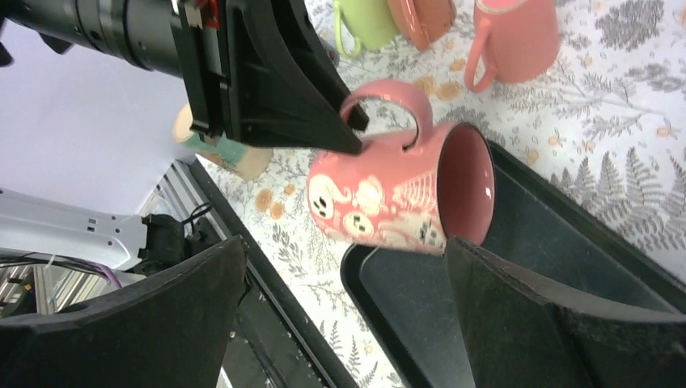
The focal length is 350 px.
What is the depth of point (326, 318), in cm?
45.2
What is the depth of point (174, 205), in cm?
72.4
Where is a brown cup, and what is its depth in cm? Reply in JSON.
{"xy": [421, 16], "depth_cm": 45.6}
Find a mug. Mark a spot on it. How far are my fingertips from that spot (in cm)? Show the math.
Where the fingertips would meet: pixel (344, 241), depth: about 14.9 cm
Mug: pixel (389, 202), depth: about 21.5 cm
Forward = object depth - fingertip depth = 21.5 - 14.9 = 6.6 cm
Right of the fingertips: about 2.7 cm
Down from the fingertips: about -1.6 cm
Straight-line distance = sqrt(forward^2 + right^2 + down^2) = sqrt(6.6^2 + 2.7^2 + (-1.6)^2) = 7.3 cm
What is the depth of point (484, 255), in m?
0.112
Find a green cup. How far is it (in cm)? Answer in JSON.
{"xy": [369, 20], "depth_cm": 50.4}
